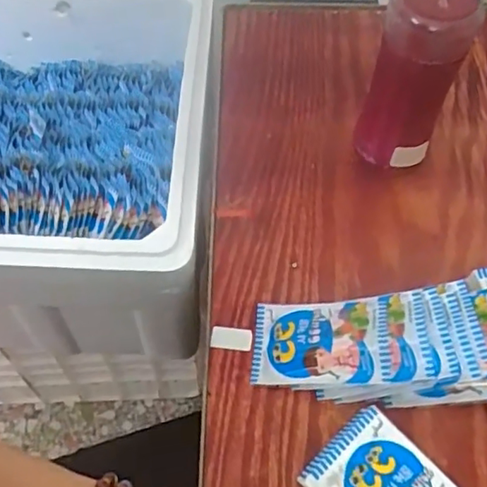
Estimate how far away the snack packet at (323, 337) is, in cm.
42.2
